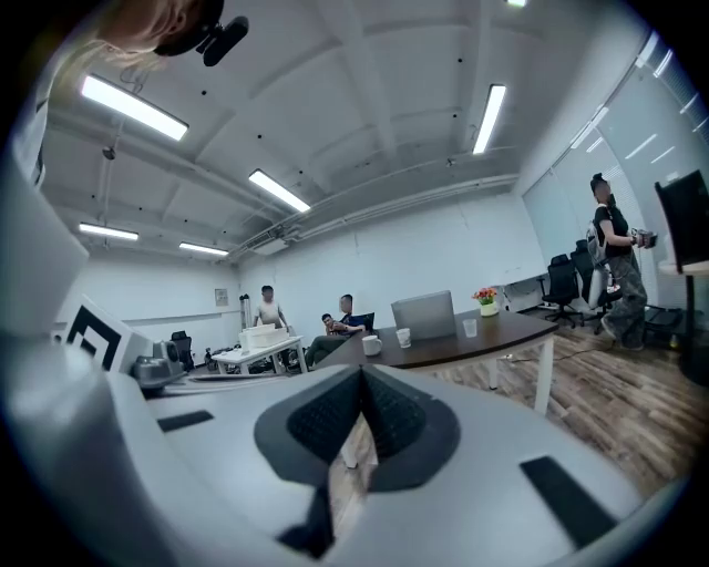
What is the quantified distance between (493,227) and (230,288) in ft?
24.224

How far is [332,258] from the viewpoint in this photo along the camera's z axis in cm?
393.7

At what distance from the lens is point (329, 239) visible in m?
3.999

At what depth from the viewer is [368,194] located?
353.2cm

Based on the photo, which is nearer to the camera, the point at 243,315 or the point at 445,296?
the point at 445,296

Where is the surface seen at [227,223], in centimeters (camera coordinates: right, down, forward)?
(-324.7, -145.1, 322.5)

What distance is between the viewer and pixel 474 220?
9.837 ft

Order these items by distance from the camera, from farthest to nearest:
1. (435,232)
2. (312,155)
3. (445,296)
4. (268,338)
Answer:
(435,232) → (312,155) → (268,338) → (445,296)

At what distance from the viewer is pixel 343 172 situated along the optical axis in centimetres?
312.2

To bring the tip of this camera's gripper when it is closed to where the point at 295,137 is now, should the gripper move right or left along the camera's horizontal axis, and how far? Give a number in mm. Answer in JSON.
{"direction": "left", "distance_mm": 1078}

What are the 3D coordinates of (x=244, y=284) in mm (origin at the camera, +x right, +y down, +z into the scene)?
(-3993, 15, 4915)

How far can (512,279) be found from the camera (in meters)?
2.369

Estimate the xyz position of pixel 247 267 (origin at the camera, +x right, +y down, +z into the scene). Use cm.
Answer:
(-385.4, -54.0, 490.5)

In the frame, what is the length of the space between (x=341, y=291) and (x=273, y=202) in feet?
8.288

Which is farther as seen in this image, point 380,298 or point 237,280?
point 237,280

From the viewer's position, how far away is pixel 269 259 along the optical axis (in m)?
4.586

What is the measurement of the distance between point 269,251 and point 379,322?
135.61 inches

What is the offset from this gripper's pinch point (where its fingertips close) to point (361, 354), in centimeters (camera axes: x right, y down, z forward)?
(-0.1, 33.7, 76.3)

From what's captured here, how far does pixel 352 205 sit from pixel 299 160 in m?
1.516

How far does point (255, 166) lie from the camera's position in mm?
2271

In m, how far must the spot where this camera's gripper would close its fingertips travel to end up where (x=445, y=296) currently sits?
0.845

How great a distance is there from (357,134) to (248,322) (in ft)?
18.615

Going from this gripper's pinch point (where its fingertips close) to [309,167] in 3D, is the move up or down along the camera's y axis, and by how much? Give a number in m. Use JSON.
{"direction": "up", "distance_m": 2.287}

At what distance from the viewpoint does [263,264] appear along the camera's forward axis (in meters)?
4.663

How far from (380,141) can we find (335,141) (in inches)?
32.96

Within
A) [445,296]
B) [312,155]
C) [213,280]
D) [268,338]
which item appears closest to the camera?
[445,296]

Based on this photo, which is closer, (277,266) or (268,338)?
(268,338)
